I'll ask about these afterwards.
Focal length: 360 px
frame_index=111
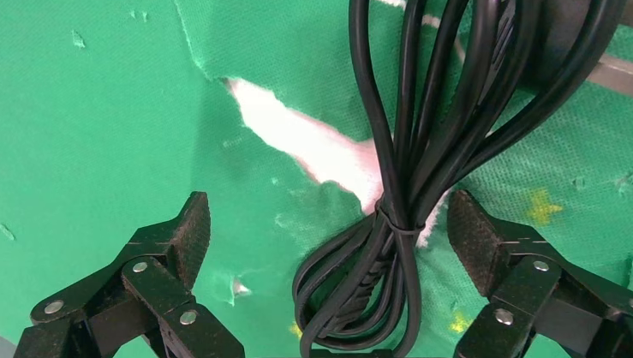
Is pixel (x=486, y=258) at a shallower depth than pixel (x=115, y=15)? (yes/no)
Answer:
Yes
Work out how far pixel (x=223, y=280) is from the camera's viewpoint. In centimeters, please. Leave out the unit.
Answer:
20
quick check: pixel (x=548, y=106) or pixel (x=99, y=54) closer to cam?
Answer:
pixel (x=548, y=106)
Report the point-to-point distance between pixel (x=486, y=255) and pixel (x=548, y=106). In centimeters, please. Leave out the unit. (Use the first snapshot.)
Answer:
5
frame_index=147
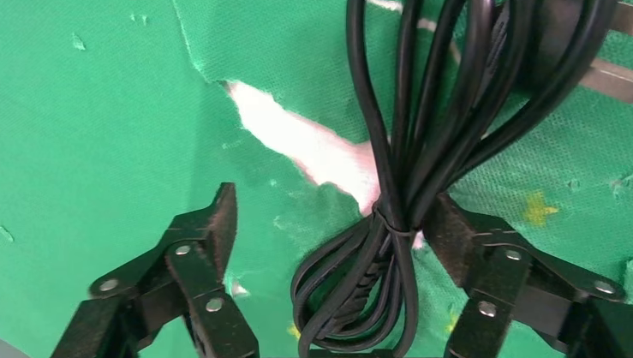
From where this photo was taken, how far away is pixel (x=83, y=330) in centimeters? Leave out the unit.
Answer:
8
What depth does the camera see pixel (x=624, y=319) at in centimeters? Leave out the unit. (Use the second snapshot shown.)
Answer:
9
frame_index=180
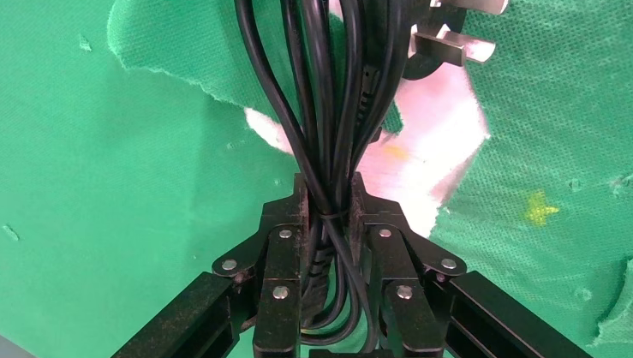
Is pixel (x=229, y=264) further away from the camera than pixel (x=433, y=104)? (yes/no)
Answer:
No
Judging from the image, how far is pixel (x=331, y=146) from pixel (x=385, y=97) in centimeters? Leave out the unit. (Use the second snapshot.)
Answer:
3
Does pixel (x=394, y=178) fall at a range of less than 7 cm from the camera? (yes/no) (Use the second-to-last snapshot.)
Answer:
No
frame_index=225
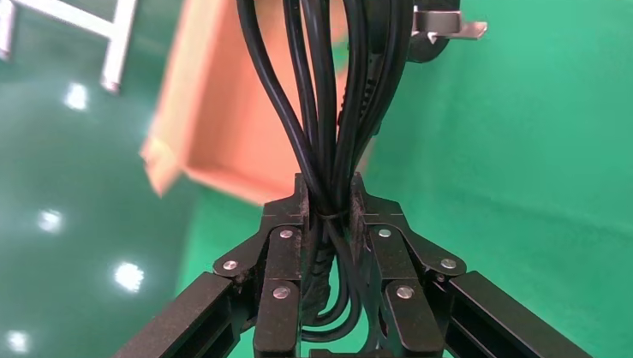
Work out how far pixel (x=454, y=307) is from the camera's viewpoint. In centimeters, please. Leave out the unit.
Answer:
10
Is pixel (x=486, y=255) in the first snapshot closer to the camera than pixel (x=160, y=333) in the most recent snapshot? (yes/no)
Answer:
No
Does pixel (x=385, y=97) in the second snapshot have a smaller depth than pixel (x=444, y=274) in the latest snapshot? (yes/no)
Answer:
No
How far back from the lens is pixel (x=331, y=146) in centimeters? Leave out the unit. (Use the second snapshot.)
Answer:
15
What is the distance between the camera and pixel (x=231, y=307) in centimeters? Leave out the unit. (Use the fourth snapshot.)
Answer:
10
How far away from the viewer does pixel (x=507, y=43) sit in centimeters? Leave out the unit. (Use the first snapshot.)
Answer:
10
